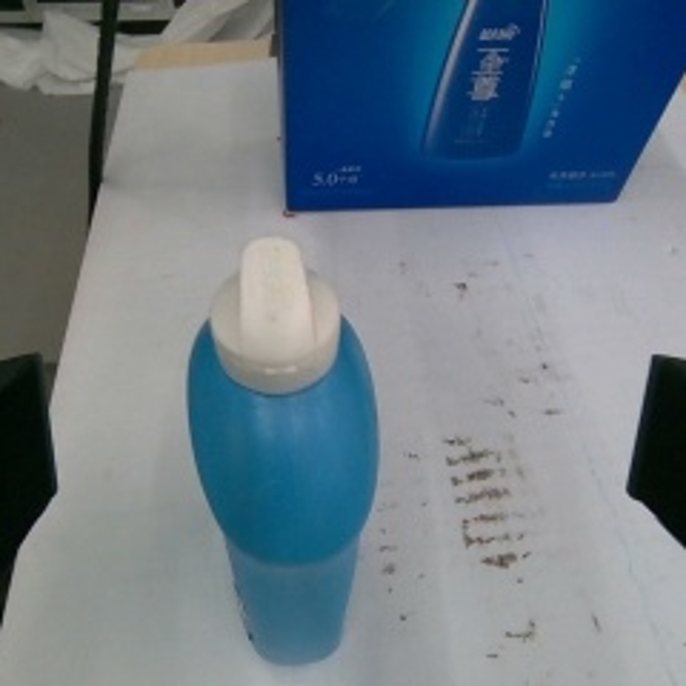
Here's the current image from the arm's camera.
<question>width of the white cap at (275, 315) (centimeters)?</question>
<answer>Approx. 3.1 centimeters</answer>
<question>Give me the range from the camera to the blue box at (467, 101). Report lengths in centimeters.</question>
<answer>Approx. 38.8 centimeters</answer>
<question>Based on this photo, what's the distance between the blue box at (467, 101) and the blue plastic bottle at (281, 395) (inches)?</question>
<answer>Approx. 12.1 inches</answer>
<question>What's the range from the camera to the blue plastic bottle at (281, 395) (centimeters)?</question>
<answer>Approx. 15.7 centimeters</answer>
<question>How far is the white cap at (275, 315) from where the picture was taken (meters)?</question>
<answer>Approx. 0.146 meters</answer>
